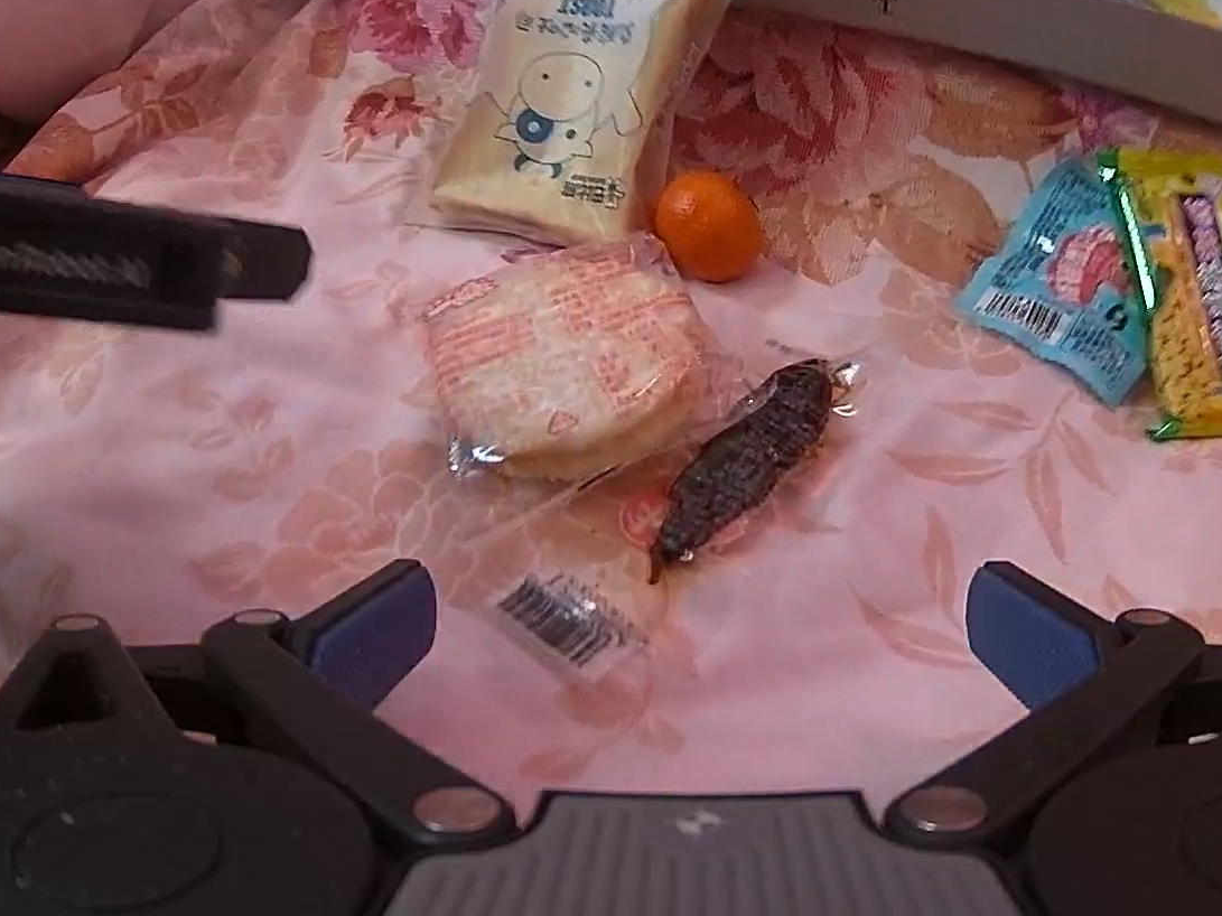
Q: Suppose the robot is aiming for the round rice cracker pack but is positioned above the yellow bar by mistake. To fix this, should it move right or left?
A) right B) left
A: B)
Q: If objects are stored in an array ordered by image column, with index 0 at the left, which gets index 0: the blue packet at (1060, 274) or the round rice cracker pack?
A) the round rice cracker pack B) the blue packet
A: A)
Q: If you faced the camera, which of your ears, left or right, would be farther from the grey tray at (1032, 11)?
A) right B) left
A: A)
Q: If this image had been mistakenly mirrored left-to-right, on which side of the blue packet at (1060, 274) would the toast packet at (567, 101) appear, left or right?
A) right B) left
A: A)
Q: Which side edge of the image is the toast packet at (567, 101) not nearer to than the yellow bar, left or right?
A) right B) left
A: A)
